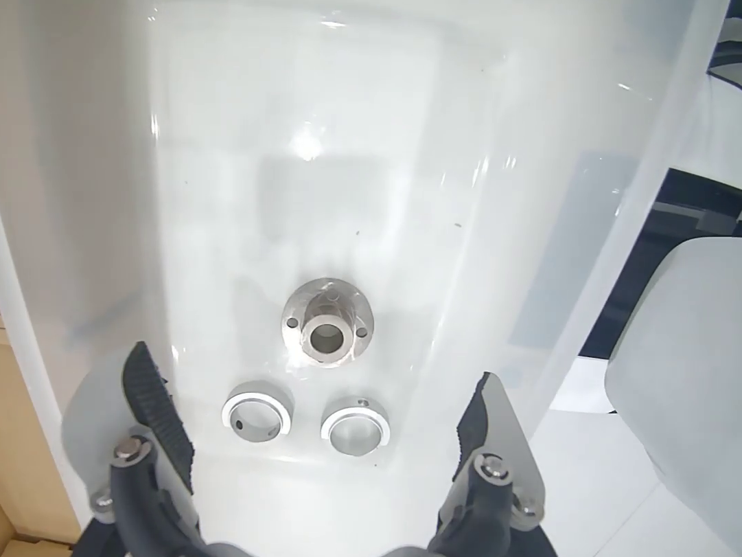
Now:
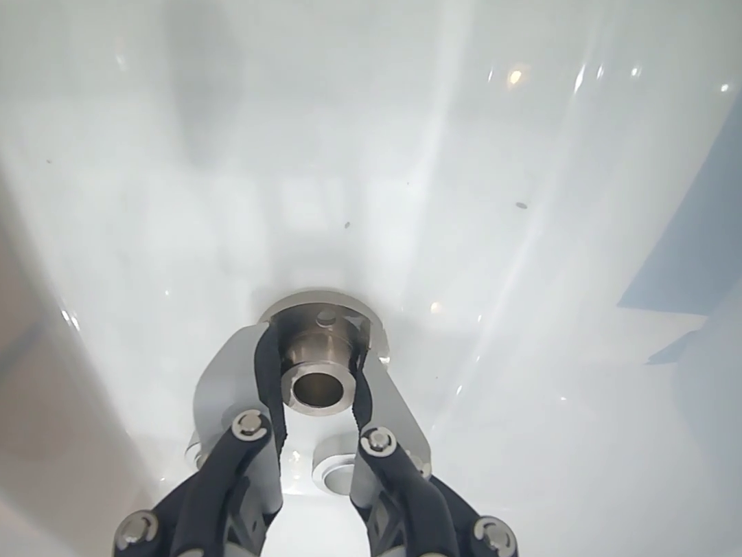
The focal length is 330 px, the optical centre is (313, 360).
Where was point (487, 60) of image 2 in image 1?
[432, 148]
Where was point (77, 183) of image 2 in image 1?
[195, 198]
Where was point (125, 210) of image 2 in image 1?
[221, 217]
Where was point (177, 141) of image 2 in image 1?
[261, 179]
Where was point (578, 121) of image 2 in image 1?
[484, 180]
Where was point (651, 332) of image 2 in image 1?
[559, 317]
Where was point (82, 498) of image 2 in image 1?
hidden
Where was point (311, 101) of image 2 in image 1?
[339, 164]
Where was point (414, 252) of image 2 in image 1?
[395, 254]
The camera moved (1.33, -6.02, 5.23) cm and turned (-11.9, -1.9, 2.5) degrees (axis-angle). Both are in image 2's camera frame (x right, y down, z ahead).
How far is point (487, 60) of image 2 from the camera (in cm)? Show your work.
Match in image 1: (432, 148)
Lens distortion: too large to triangulate
Depth by eye ≈ 7.8 cm
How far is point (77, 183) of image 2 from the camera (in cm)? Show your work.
Match in image 1: (195, 198)
Lens distortion: too large to triangulate
Depth by eye ≈ 10.0 cm
